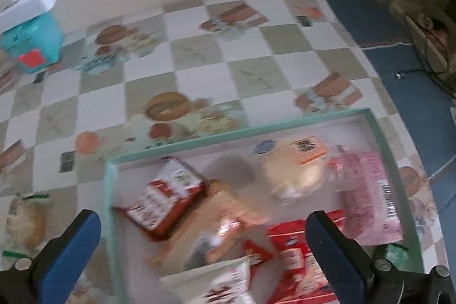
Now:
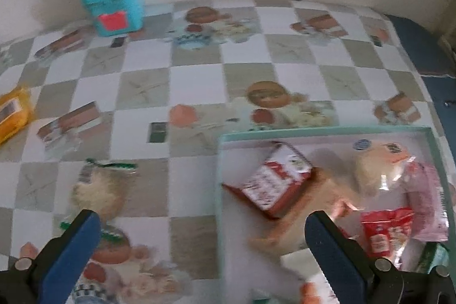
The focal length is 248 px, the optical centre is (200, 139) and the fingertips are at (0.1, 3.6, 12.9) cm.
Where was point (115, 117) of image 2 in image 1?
[35, 152]
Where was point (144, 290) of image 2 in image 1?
out of view
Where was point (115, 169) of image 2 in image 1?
[33, 201]
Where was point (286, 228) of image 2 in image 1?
[169, 248]
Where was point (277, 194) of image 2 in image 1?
[162, 213]
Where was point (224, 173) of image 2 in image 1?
[117, 195]
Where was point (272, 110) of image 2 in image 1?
[170, 122]
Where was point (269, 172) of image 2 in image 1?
[154, 191]
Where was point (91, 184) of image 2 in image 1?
[17, 215]
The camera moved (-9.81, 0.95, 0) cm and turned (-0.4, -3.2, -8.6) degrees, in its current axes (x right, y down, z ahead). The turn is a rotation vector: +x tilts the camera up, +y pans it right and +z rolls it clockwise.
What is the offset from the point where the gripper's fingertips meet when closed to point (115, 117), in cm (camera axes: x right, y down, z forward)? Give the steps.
In image 1: (35, 152)
Lens distortion: too large to triangulate
Estimated depth ≈ 28.1 cm
Right of the camera ≈ -10.1 cm
Down from the camera ≈ -2.6 cm
From the fingertips = (right, down, depth) - fingertips = (-10.1, -2.6, 28.1) - (0.1, 3.6, 12.9) = (-10.2, -6.2, 15.2) cm
Between the fingers? no
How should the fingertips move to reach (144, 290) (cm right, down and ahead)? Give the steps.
In image 1: out of view, so can't triangulate
Estimated depth ≈ 19.8 cm
Right of the camera ≈ -5.3 cm
Down from the camera ≈ 14.3 cm
From the fingertips = (right, down, depth) - fingertips = (-5.3, 14.3, 19.8) - (0.1, 3.6, 12.9) = (-5.4, 10.7, 6.9) cm
Between the fingers? no
